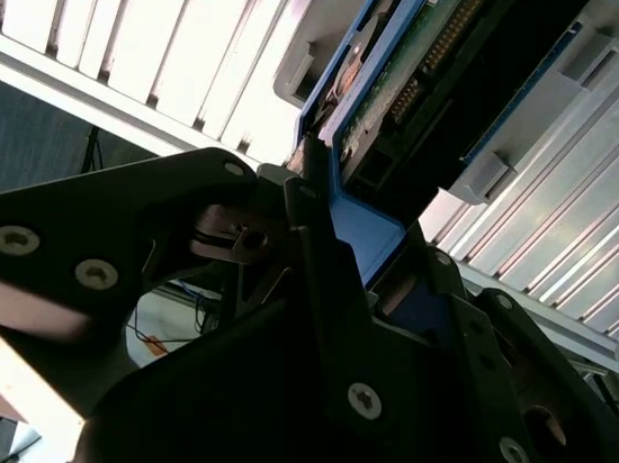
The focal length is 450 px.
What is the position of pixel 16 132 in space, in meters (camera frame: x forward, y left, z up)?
(1.224, 0.807, 0.274)

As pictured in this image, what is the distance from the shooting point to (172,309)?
4.523 feet

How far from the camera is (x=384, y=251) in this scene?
13.4 cm

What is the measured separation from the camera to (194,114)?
1.177ft

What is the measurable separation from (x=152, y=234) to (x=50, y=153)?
1376 mm

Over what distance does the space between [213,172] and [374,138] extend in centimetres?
4.6

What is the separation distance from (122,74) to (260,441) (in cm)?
34.7

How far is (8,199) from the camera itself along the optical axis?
0.074 meters

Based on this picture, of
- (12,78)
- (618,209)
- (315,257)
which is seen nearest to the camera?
(315,257)

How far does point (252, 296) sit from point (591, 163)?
378mm

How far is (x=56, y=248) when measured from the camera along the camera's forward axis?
0.070 metres

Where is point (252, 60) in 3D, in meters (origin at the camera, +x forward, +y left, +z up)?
(0.334, 0.043, 0.130)

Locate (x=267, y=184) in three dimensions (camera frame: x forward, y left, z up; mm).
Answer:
(115, 11, 12)

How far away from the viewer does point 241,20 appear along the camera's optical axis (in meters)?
0.320

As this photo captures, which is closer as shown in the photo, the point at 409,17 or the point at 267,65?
the point at 409,17

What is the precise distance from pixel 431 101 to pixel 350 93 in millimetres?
56

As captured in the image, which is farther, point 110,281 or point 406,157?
point 406,157

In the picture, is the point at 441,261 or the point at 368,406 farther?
the point at 441,261

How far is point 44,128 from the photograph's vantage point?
121.7 cm

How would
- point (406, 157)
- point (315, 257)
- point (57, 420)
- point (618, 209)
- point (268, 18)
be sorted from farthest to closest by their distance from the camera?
1. point (618, 209)
2. point (268, 18)
3. point (406, 157)
4. point (315, 257)
5. point (57, 420)

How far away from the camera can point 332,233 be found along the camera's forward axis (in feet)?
0.334

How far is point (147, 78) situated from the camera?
34.4 centimetres

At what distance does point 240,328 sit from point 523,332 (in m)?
0.075
